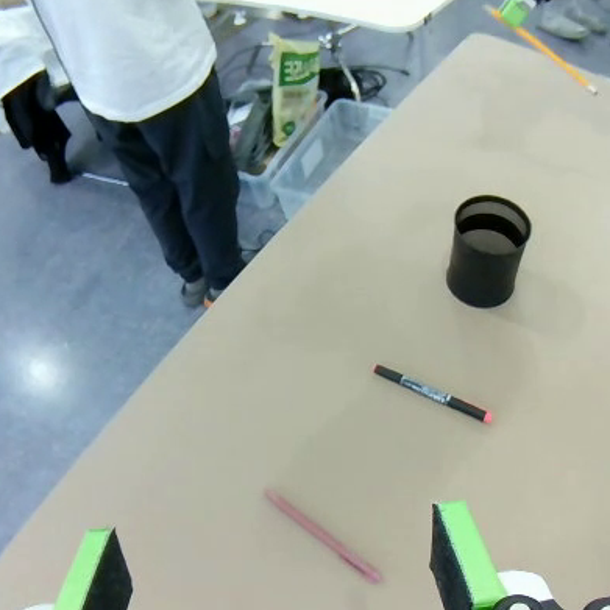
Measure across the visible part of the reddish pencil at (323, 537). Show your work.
Physical size: about 14.3 cm
Opposite edges: (265, 492), (380, 581)
Apparent size = sqrt((380 - 265)^2 + (581 - 492)^2) = 145 px
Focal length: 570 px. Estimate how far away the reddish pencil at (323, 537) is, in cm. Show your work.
Depth = focal length * physical size / apparent size = 570 * 14.3 / 145 = 56.2 cm
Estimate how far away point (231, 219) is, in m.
1.483
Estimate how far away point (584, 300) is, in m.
0.593
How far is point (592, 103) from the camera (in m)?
0.745
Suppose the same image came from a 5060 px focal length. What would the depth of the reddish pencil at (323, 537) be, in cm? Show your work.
Depth = focal length * physical size / apparent size = 5060 * 14.3 / 145 = 499.0 cm
